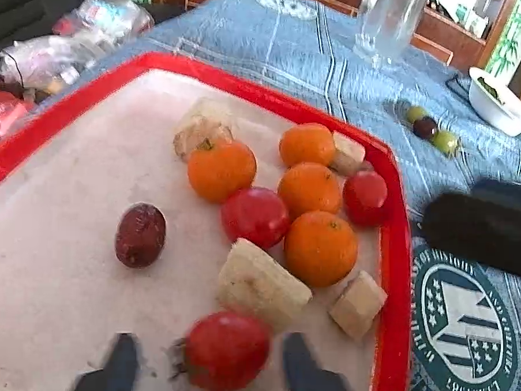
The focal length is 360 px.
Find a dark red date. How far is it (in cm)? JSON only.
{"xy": [139, 235], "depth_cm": 14.3}
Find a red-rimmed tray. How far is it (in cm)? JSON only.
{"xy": [394, 241], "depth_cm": 17.5}
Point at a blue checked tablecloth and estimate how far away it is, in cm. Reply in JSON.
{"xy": [472, 171], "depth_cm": 29.8}
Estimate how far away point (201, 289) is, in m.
0.15
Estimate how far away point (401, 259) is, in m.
0.16
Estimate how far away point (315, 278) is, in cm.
15.6
